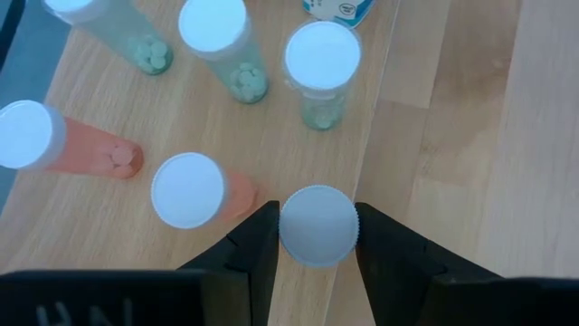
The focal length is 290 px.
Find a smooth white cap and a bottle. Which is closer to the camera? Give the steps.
Smooth white cap: pixel (190, 180), depth ≈ 9.9 cm
Bottle: pixel (109, 18), depth ≈ 12.5 cm
Compare the depths: 9.9 < 12.5
Closer: smooth white cap
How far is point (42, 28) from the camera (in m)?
1.29
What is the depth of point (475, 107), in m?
0.20
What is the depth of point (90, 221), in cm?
16.5
